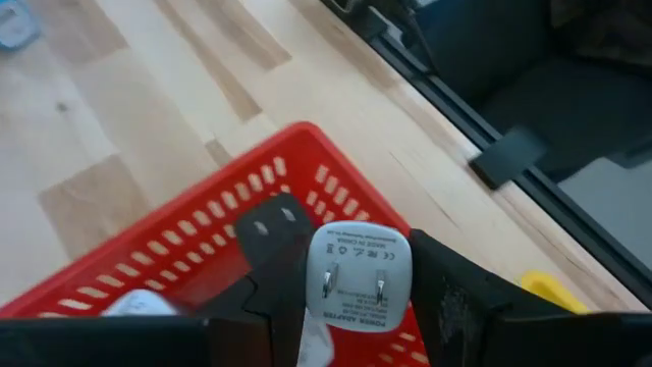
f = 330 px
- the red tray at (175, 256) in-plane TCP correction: Left: 7.9 cm, down: 2.4 cm
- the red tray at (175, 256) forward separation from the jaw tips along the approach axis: 3.1 cm
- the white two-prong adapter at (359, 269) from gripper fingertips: 1.7 cm
